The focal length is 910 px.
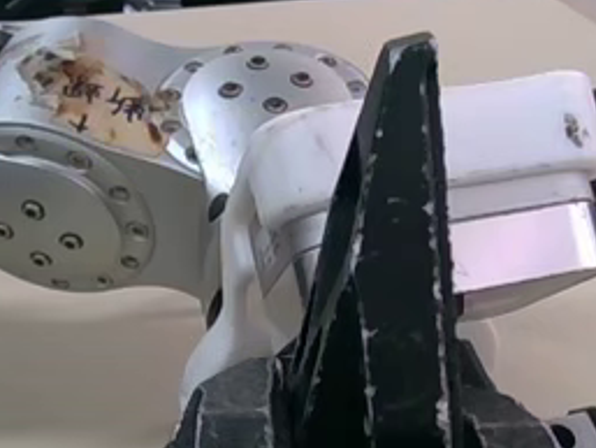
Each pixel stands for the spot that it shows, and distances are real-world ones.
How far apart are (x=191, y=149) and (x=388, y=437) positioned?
0.14 m

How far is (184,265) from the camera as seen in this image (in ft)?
0.71

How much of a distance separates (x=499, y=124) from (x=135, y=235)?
11.2 cm

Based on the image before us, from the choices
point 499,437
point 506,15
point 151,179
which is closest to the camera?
point 499,437

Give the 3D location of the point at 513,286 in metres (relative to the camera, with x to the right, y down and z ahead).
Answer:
(0.029, 0.008, 0.120)

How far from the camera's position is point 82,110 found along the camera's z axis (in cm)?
20.4

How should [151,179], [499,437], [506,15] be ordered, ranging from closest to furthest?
[499,437]
[151,179]
[506,15]

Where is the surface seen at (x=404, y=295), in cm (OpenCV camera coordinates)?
(0.9, 0.6, 7.7)

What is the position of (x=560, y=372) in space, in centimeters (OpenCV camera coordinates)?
(7.4, 4.2, 25.2)

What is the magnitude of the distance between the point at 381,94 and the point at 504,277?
39 millimetres

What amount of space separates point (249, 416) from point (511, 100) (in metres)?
0.07

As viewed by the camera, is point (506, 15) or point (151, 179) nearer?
point (151, 179)

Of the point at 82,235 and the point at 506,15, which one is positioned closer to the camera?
the point at 82,235

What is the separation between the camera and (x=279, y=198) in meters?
0.12

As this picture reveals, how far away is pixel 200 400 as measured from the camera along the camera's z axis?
0.08 m

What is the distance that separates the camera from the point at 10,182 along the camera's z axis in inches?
8.00

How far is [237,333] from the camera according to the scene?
14.8cm

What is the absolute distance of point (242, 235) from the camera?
13.7cm

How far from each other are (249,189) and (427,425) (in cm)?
6.6

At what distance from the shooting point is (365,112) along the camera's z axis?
0.09 metres

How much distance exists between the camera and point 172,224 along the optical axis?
8.24 inches

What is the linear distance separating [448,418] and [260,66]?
6.07 inches
